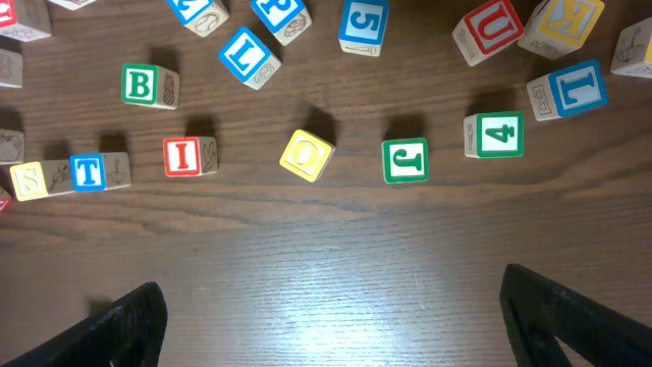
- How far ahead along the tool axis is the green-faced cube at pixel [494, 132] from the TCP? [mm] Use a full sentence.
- Counting only the direction the gripper points, the green-faced cube at pixel [494, 132] is ahead of the jaw tips by 142 millimeters.
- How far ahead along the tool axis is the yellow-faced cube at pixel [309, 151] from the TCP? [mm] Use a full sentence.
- Counting only the direction the gripper points, the yellow-faced cube at pixel [309, 151] is ahead of the jaw tips by 153 millimeters.
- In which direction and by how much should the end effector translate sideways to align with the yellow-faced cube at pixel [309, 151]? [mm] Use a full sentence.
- The side offset from the fingertips to the yellow-faced cube at pixel [309, 151] works out to 11 millimeters to the left.
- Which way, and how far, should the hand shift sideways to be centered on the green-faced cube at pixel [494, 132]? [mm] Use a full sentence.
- I need to move sideways to line up with the green-faced cube at pixel [494, 132], and the move is 113 millimeters to the right.
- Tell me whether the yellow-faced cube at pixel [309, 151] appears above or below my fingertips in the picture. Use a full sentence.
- In the picture, the yellow-faced cube at pixel [309, 151] is above the fingertips.
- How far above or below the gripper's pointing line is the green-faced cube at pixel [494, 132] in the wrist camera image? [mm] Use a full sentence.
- To line the gripper up with the green-faced cube at pixel [494, 132] in its own frame, it must move 11 millimeters up.
